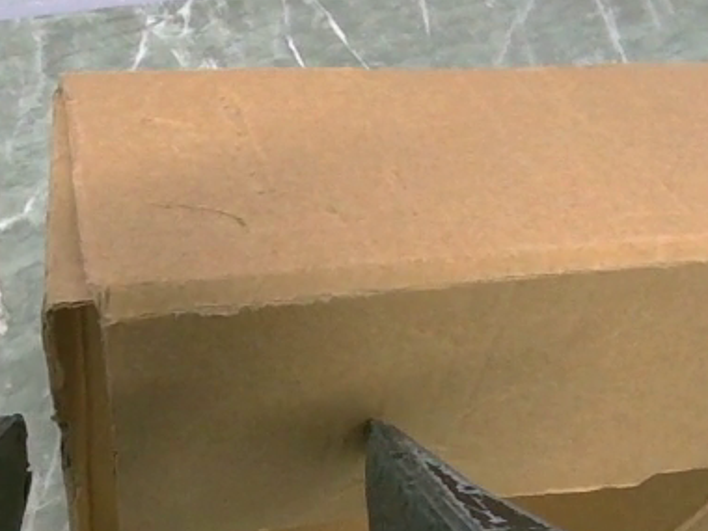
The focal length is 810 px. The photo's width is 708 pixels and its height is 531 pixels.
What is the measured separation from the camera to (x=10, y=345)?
0.38 meters

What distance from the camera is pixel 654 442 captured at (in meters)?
0.17

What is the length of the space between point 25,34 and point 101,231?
432mm

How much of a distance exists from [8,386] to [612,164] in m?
0.31

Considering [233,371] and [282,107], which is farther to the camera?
[282,107]

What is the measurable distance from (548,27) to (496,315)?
539 millimetres

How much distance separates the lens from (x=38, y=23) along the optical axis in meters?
0.51

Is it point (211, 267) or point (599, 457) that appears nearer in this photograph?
point (211, 267)

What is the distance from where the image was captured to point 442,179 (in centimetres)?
15.2

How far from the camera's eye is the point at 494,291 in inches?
5.34

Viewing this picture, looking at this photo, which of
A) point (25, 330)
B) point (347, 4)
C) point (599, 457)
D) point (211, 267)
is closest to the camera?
point (211, 267)

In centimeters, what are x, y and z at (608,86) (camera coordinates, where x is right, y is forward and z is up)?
(5.4, 19.1, 3.9)

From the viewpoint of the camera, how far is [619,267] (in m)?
0.14

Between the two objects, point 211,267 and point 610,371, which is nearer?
point 211,267

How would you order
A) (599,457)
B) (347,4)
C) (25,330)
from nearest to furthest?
1. (599,457)
2. (25,330)
3. (347,4)

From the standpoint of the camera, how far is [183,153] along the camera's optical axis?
14.7cm

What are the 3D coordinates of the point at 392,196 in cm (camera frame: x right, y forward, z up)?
(0.6, 14.5, 1.2)

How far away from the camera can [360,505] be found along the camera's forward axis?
0.16m

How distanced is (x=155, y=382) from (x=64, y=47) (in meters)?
0.43

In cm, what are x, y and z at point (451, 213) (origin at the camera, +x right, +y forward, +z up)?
(1.6, 14.3, 0.9)

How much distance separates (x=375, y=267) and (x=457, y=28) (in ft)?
1.67

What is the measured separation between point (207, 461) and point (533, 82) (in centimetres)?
10.9

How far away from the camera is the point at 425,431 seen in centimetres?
15.1
